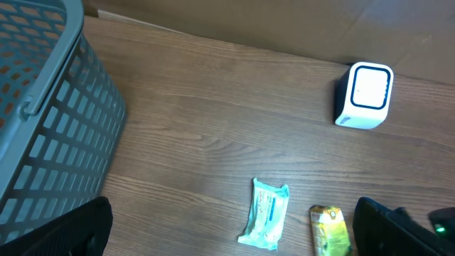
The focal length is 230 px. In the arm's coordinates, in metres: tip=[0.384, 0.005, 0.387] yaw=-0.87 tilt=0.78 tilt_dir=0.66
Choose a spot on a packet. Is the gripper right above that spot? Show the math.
Packet: pixel (261, 235)
Spot straight below the gripper: (219, 206)
Gap right in the picture ~ 0.077 m
Gap up in the picture ~ -0.051 m
Picture right, in the arm's axes = (cos(yaw), sin(yaw)) = (cos(-0.87), sin(-0.87)) = (0.645, -0.764)
Picture up, in the arm's axes = (-sin(yaw), cos(yaw)) = (0.764, 0.645)
Move = gap right * picture right + gap up * picture up = 0.077 * (0.645, -0.764) + (-0.051) * (0.764, 0.645) = (0.011, -0.092) m
Goal = tip + move = (0.384, 0.005) + (0.011, -0.092) = (0.395, -0.087) m
Length of the move = sqrt(0.011**2 + (-0.092)**2) = 0.093 m
Lined up (within 0.02 m)? 0.093 >= 0.02, so no
